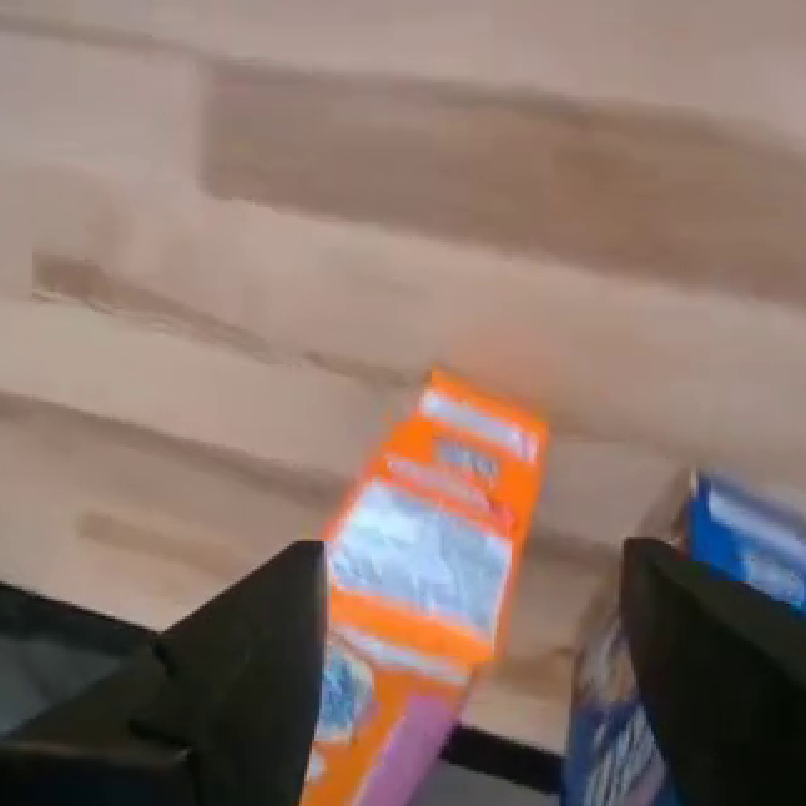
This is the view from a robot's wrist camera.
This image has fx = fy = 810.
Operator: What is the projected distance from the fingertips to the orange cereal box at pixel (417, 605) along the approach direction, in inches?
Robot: 1.7
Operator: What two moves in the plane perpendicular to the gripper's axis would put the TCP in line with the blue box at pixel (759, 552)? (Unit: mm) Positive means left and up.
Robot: (-87, -53)
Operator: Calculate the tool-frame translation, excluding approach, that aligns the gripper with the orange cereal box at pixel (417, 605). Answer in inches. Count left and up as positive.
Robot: (0.3, -1.3)
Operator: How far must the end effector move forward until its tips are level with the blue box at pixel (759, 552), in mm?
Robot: 102
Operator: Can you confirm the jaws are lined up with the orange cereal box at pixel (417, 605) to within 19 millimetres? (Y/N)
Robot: N.
